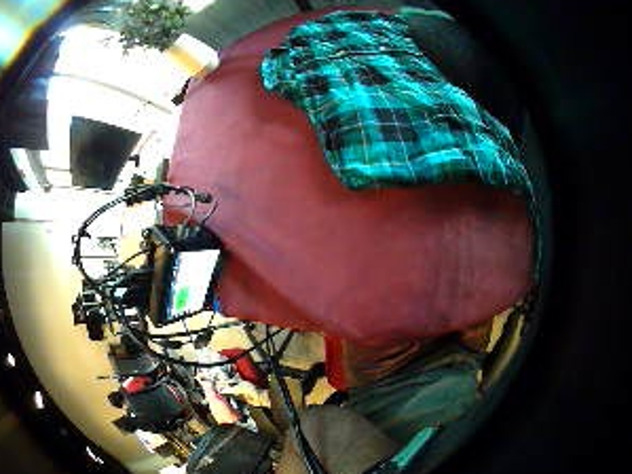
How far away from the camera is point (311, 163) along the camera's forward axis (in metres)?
0.182

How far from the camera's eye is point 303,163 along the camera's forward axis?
0.607 ft

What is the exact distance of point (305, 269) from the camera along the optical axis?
0.183 meters

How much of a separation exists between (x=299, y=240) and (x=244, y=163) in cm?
13.9

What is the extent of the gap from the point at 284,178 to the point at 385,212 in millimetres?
120

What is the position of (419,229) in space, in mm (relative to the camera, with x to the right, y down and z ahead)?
(102, -7, 151)

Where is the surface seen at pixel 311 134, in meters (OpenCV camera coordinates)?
(0.000, -0.124, 0.182)

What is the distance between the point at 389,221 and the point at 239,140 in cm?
23.6

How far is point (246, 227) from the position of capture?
0.681 ft

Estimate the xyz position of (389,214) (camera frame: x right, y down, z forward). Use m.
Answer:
(0.073, -0.021, 0.159)

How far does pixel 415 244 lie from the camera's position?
0.152m

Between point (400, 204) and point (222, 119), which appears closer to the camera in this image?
point (400, 204)

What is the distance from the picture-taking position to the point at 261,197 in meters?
0.201

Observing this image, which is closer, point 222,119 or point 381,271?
point 381,271

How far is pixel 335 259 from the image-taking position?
0.572 ft

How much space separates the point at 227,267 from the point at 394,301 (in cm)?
22.2

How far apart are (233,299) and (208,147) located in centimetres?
27.8

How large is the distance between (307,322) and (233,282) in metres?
0.121

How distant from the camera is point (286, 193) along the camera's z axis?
191 millimetres

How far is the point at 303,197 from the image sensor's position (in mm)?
185
